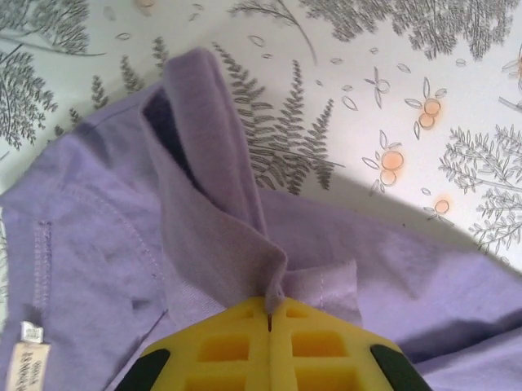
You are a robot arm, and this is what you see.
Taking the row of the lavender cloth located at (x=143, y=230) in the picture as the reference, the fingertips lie below it.
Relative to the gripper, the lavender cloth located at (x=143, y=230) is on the left.
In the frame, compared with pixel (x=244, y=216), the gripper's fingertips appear lower.
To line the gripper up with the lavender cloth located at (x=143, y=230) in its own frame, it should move 6.8 cm left and 2.1 cm down.
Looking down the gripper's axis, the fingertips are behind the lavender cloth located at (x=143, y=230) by 7.9 cm.
